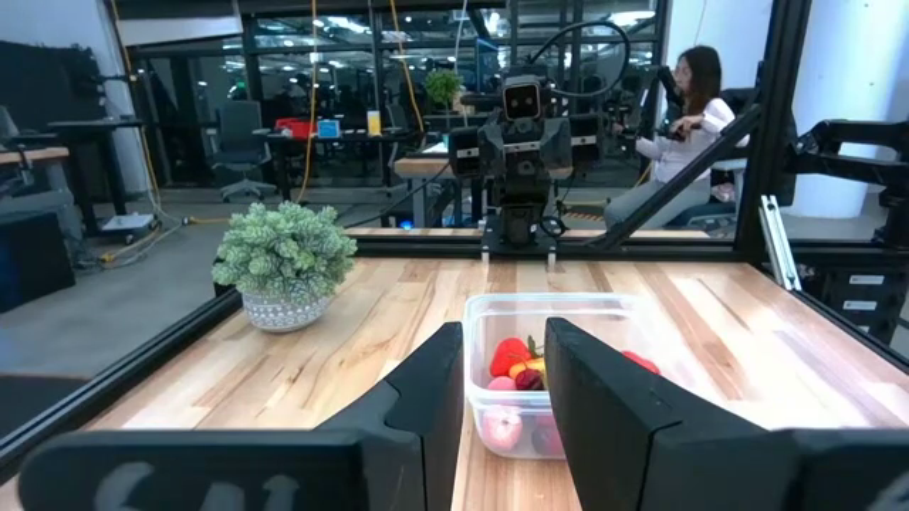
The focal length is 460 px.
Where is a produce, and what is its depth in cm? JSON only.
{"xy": [513, 352], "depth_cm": 41.1}
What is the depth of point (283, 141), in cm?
381.2
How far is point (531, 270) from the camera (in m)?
0.708
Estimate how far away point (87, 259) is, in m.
3.124
